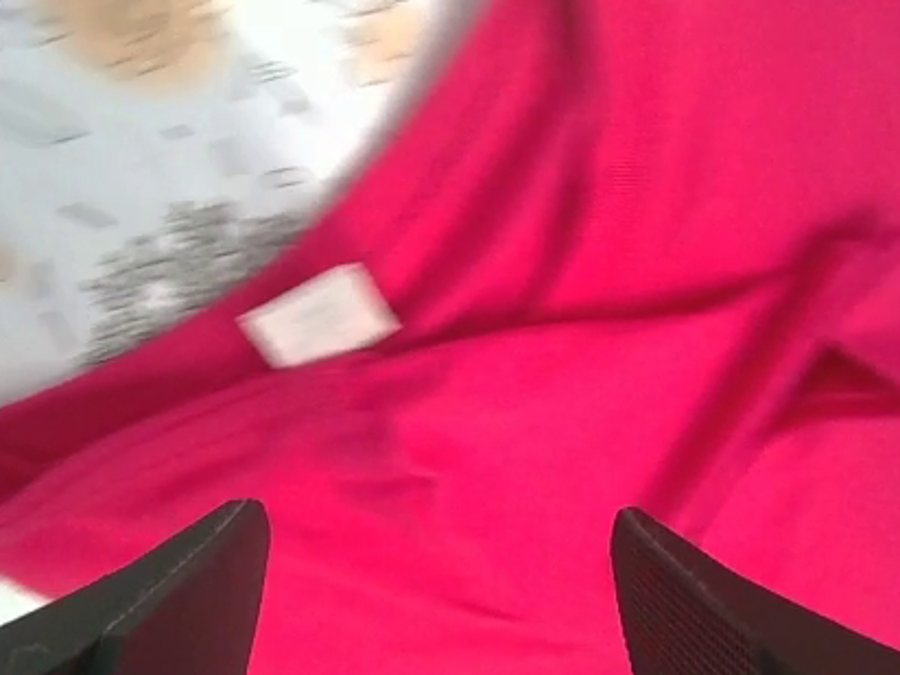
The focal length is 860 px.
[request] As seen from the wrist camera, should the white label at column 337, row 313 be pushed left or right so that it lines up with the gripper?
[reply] right
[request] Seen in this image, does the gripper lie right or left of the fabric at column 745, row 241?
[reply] left
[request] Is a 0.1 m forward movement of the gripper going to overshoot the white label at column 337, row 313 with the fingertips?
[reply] yes
